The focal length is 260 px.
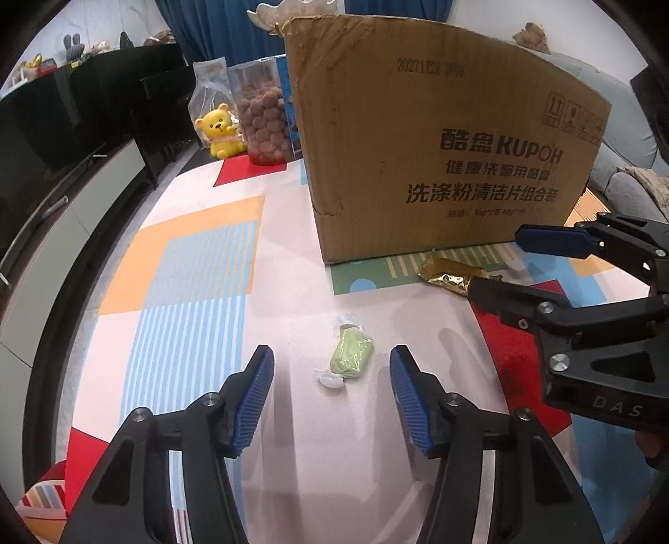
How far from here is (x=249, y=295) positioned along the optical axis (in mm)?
170

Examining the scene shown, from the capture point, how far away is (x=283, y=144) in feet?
0.908

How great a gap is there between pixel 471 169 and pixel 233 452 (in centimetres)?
16.9

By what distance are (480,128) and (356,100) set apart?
0.068m

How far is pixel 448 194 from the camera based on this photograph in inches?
5.31

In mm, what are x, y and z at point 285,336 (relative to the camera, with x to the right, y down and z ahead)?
(-27, 31, 149)

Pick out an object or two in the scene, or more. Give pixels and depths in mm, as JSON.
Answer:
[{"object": "patterned tablecloth", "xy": [201, 260], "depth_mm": 199}, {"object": "green candy", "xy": [349, 356], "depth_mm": 127}, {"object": "yellow bear", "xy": [220, 130], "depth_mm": 304}]

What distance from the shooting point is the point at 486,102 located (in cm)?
8.6

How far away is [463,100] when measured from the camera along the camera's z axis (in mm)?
87

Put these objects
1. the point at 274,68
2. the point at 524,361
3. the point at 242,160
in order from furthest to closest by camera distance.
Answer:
the point at 242,160 > the point at 274,68 > the point at 524,361

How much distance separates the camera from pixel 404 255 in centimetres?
17.9

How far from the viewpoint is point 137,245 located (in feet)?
0.755

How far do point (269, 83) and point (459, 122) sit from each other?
0.225 meters

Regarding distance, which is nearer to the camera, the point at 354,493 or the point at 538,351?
the point at 538,351

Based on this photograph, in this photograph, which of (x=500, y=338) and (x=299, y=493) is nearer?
(x=299, y=493)

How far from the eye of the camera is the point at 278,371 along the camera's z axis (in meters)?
0.135

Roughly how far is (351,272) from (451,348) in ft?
0.270

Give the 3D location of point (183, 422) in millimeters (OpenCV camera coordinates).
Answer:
(-45, 42, 60)
